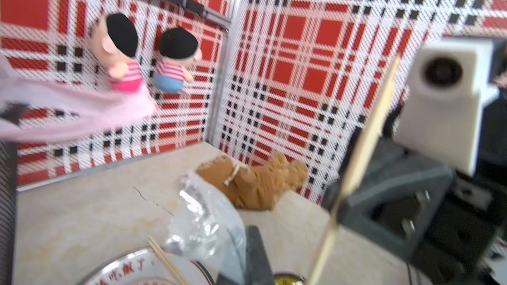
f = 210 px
Can you confirm the liner at [4, 102] lies to the right of the end effector? Answer in JSON.
=> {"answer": false}
How much more forward travel do the fingers need to be level with the liner at [4, 102] in cm? Answer in JSON.
=> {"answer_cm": 9.9}
